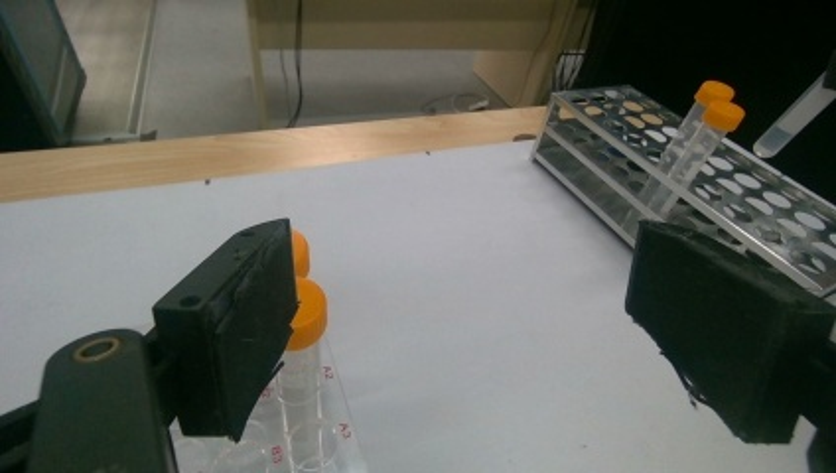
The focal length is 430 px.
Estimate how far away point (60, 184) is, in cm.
35.1
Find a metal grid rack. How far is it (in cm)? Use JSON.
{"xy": [608, 129], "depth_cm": 35.4}
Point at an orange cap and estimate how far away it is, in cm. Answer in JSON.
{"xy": [308, 322], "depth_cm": 12.6}
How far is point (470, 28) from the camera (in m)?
1.531
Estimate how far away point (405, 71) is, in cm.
223.1
